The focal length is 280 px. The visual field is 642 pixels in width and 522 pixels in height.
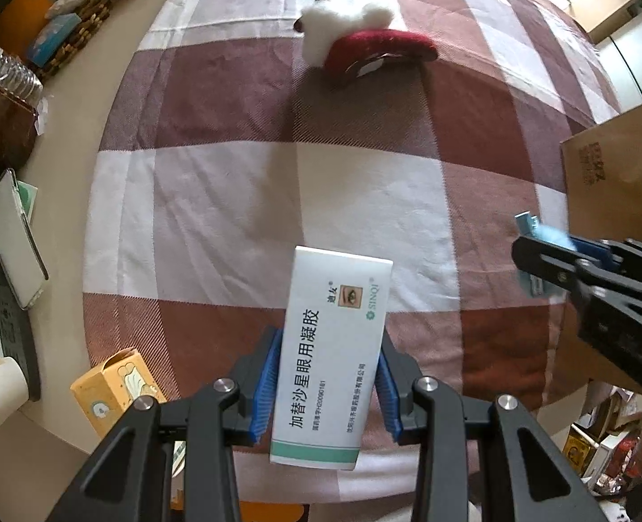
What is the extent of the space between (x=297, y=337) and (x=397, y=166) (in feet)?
0.442

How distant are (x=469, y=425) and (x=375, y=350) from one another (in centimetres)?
4.4

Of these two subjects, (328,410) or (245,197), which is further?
(245,197)

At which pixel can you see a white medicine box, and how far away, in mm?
(335, 383), 94 mm

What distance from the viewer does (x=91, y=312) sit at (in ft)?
0.504

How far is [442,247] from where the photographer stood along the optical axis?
6.91 inches

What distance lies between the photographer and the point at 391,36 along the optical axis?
0.447 ft

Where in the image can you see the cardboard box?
(624, 177)

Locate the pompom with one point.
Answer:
[553, 234]

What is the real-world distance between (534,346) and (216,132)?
306 millimetres

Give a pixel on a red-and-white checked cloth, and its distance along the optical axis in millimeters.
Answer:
[244, 195], 167 millimeters

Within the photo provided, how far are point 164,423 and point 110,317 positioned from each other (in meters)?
0.142

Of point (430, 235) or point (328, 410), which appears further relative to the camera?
point (430, 235)

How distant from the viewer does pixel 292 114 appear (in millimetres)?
171

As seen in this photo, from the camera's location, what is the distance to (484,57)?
0.186 m

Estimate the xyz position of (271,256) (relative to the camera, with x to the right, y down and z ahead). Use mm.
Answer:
(-30, -3, 167)

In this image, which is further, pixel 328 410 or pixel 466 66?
pixel 466 66

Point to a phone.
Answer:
(15, 239)

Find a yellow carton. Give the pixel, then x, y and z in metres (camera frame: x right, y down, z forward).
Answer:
(114, 387), at (-0.124, 0.076, 0.118)

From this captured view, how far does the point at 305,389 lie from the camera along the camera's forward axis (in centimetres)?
9.3

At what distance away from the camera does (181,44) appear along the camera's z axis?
165 mm

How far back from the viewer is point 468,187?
178 millimetres

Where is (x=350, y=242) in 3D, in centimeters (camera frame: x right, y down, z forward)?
(1.8, -1.2, 17.1)
